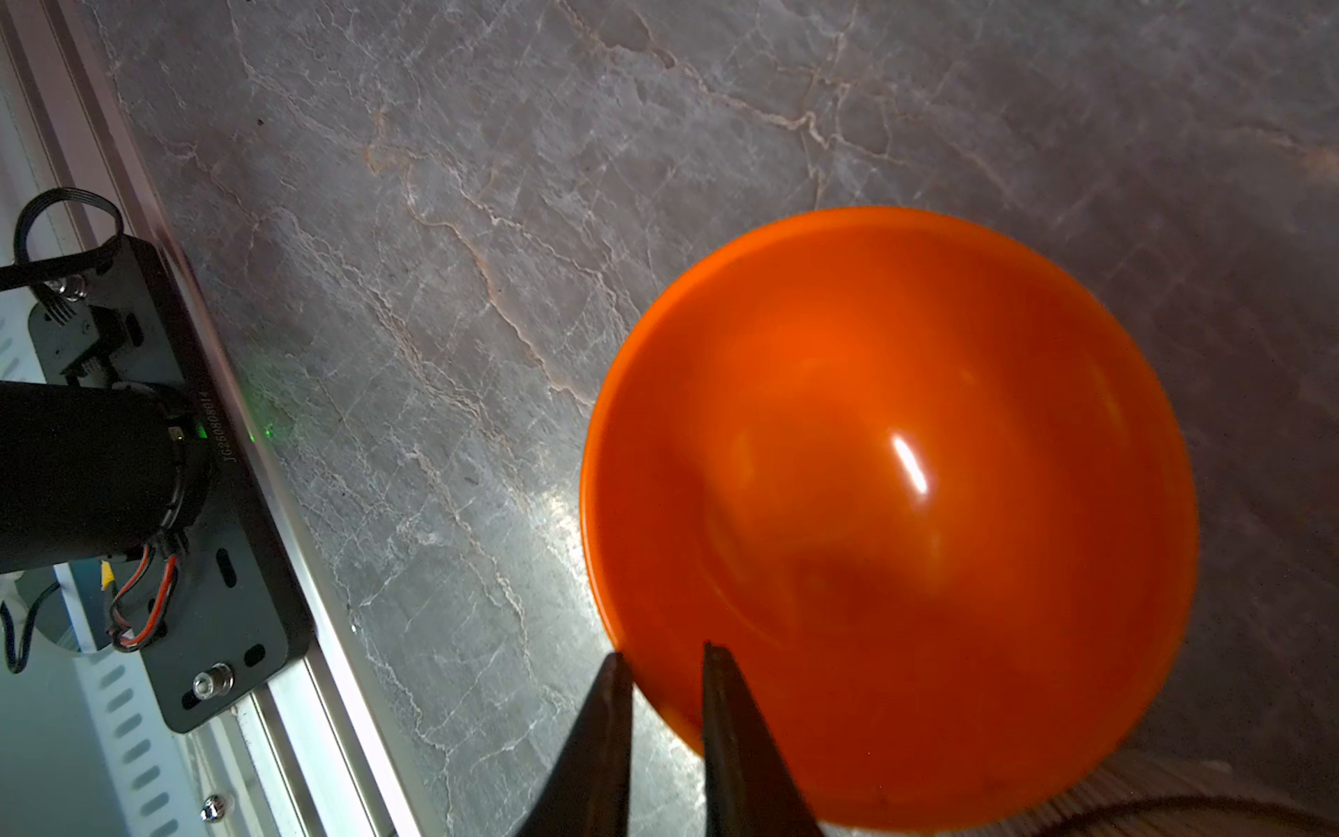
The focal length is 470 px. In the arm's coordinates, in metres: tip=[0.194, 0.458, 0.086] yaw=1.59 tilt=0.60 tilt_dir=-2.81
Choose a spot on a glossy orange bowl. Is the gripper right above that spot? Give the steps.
Glossy orange bowl: at (891, 522)
Going straight down, the gripper lands at: (664, 678)
Error right in the image ~ 0.055 m
Error up in the image ~ 0.026 m
Image right, in the arm's axes = (cos(yaw), sin(yaw)) = (cos(1.59), sin(1.59)) = (-0.019, 1.000)
Image up, in the arm's axes = (-sin(yaw), cos(yaw)) = (-1.000, -0.019)
Move = error right * image right + error up * image up = 0.055 * (-0.019, 1.000) + 0.026 * (-1.000, -0.019) = (-0.027, 0.055) m
New position = tip + move = (0.194, 0.458) + (-0.027, 0.055) = (0.167, 0.513) m
Length of the move = sqrt((-0.027)**2 + 0.055**2) = 0.061 m
Lined up (within 0.02 m)? 0.061 >= 0.02, so no
